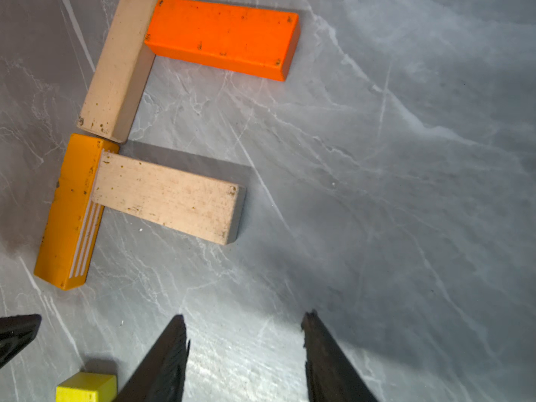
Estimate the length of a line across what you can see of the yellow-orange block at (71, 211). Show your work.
Physical size ≈ 3.3 cm
Edge pixels: (50, 206), (100, 218)
Size in pixels = √((100 − 50)² + (218 − 206)²) = 51 px
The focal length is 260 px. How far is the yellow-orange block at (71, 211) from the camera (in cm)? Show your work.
Depth = focal length × physical size ÷ size in pixels = 260 × 3.3 ÷ 51 = 16.8 cm
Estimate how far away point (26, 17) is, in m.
0.211
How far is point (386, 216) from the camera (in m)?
0.120
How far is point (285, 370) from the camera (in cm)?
12.5
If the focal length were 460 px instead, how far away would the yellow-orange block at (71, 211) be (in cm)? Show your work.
Depth = focal length × physical size ÷ size in pixels = 460 × 3.3 ÷ 51 = 29.8 cm
